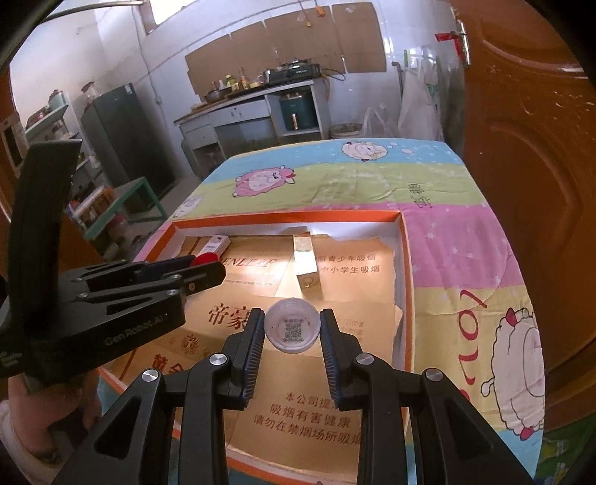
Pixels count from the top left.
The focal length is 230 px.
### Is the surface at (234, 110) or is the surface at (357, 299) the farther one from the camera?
The surface at (234, 110).

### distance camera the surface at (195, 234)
Approx. 12.0 inches.

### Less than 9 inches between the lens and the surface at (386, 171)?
No.

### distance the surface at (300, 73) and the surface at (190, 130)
Approx. 40.8 inches.

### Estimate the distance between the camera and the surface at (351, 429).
Approx. 4.6 inches.

